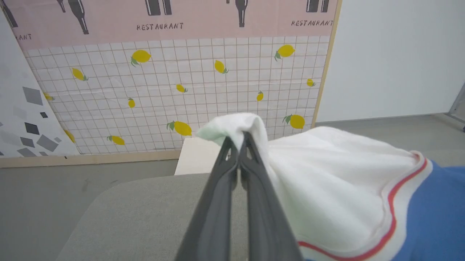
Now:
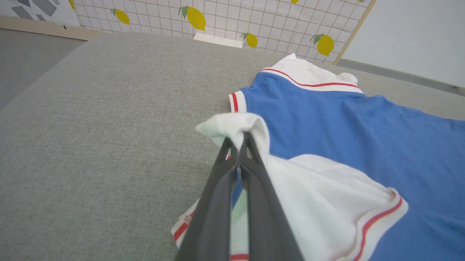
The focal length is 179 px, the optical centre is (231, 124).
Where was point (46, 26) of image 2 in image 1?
[48, 159]
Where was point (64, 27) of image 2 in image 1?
[65, 157]
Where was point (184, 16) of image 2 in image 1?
[172, 128]
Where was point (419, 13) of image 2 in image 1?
[365, 73]
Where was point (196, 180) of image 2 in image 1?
out of view
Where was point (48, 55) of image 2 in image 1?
[51, 187]
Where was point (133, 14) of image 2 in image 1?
[127, 136]
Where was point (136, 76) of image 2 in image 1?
[139, 247]
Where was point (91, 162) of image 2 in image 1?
out of view
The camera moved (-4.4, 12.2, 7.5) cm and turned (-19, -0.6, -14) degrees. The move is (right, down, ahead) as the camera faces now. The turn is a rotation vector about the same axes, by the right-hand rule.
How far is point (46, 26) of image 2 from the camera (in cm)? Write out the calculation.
Match in image 1: (48, 159)
Lens distortion: too large to triangulate
Depth: about 78.4 cm
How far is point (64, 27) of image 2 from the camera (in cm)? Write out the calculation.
Match in image 1: (65, 157)
Lens distortion: too large to triangulate
Depth: about 78.3 cm
